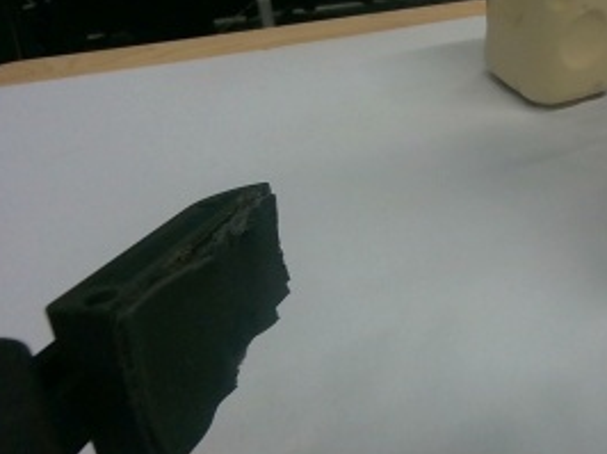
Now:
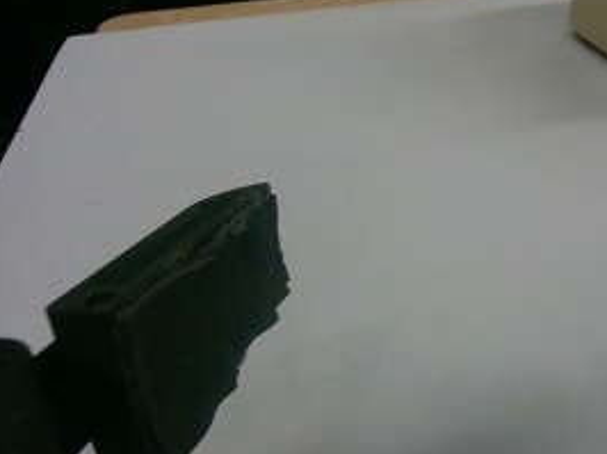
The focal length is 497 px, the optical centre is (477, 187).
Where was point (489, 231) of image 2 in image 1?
[409, 293]
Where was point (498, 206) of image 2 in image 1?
[418, 265]
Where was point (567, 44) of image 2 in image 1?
[483, 84]
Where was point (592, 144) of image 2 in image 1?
[509, 191]
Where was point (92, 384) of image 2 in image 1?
on the gripper
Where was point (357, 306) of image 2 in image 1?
[273, 390]
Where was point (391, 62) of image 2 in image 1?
[307, 111]
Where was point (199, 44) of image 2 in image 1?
[97, 98]
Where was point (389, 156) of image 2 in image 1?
[306, 217]
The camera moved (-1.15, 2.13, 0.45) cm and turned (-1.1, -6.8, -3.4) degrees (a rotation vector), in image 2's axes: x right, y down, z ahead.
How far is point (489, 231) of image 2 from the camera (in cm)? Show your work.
Match in image 1: (409, 293)
Lens distortion: small
With the camera's turn undone = (409, 293) rotated by (1.1, 6.8, 3.4) degrees = (463, 280)
Shift in y = 280 - 231 = 49 px
Pixels from centre = 280 - 187 = 93 px
Depth = (focal length · move down - pixels from centre · move ahead) / shift = (497 · 2.13 - 93 · 0.45) / 49 = (1058.61 - 41.85) / 49 = 1016.76 / 49 = 20.8 cm
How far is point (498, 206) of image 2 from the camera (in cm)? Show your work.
Match in image 1: (418, 265)
Lens distortion: small
With the camera's turn undone = (418, 265) rotated by (1.1, 6.8, 3.4) degrees = (473, 253)
Shift in y = 253 - 206 = 47 px
Pixels from centre = 253 - 187 = 66 px
Depth = (focal length · move down - pixels from centre · move ahead) / shift = (497 · 2.13 - 66 · 0.45) / 47 = (1058.61 - 29.7) / 47 = 1028.91 / 47 = 21.9 cm
